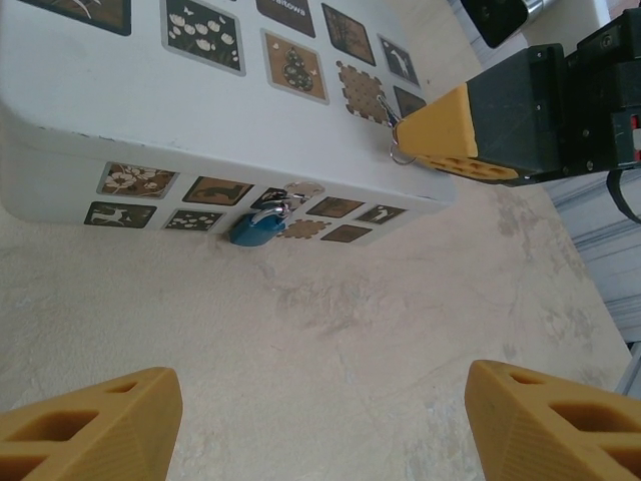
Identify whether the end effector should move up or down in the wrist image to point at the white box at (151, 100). To be aimed dead at the white box at (151, 100), I should move in my camera view up.
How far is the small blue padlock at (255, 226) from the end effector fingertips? From the fingertips, the distance to the small blue padlock at (255, 226) comes to 13.6 centimeters.
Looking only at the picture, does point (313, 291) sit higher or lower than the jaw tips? Point (313, 291) is higher in the picture.
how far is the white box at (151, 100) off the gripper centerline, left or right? The off-center distance of the white box at (151, 100) from the gripper centerline is 6.4 centimeters to the left.
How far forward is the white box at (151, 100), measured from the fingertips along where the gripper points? Moving straight along its axis, the tool tip reaches the level of the white box at (151, 100) after 8.6 centimeters.
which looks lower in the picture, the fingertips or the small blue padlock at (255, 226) In the picture, the fingertips appear lower than the small blue padlock at (255, 226).
